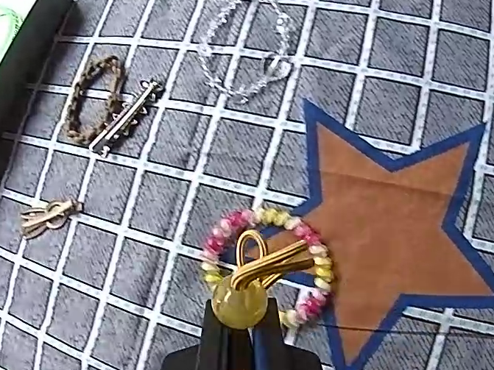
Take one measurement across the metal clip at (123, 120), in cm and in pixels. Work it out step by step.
Actual size ≈ 6.2 cm
Opposite edges: (96, 153), (157, 81)
Size in the image = √((157 − 96)² + (153 − 81)²) = 94 px
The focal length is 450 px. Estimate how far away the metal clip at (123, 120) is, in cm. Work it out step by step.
Depth = focal length × actual size / size in the image = 450 × 6.2 / 94 = 29.7 cm
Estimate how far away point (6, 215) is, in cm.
31.0
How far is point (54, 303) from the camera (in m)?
0.28
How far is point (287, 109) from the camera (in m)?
0.27
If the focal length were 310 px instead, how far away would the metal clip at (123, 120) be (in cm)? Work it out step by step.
Depth = focal length × actual size / size in the image = 310 × 6.2 / 94 = 20.4 cm
